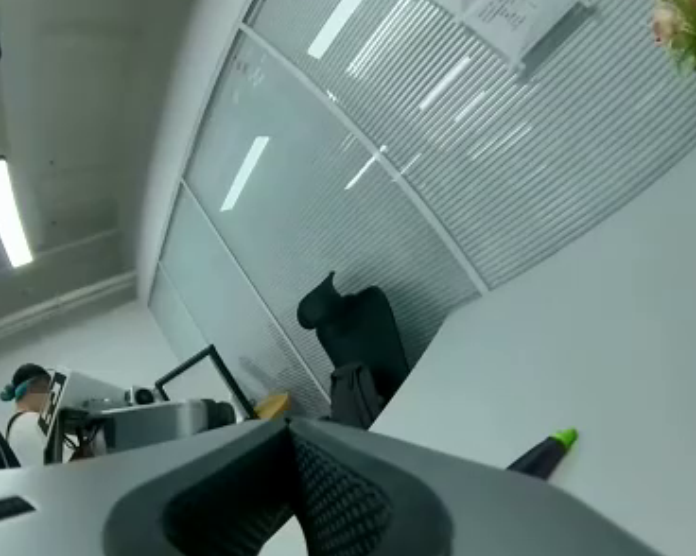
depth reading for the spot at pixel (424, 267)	1.14m.
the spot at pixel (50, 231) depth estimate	2.35m.
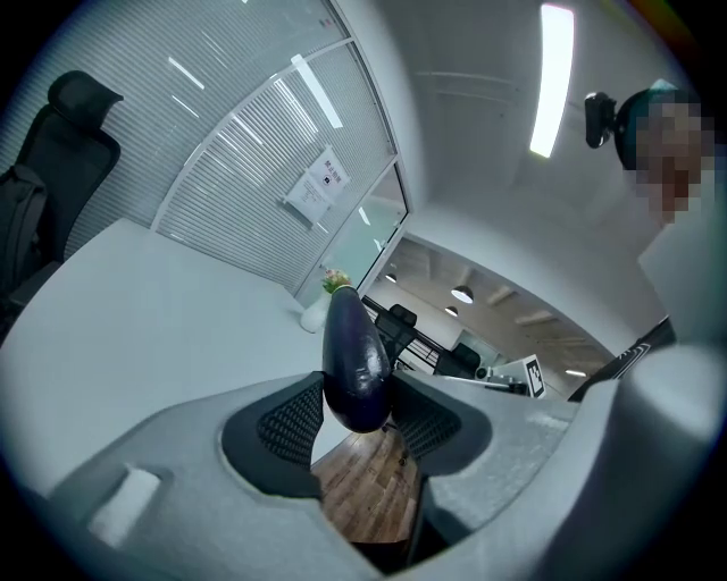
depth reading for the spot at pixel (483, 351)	5.76m.
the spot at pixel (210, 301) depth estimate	0.45m.
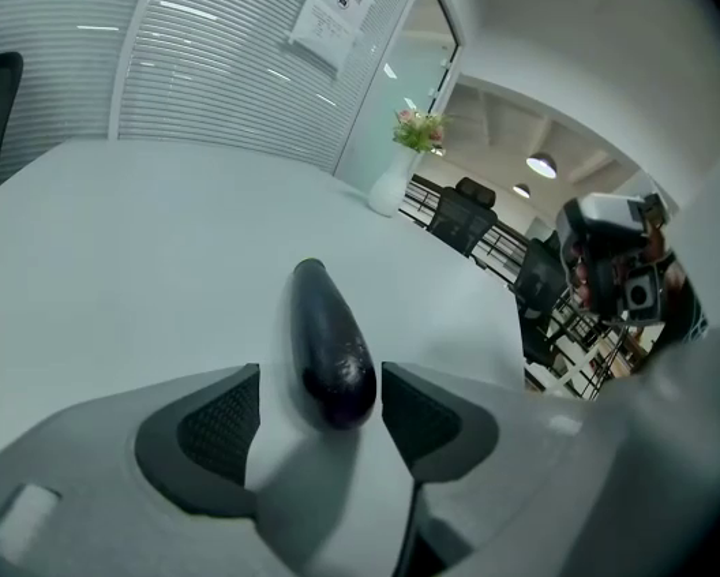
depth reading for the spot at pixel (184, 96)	0.35m.
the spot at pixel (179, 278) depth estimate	0.13m.
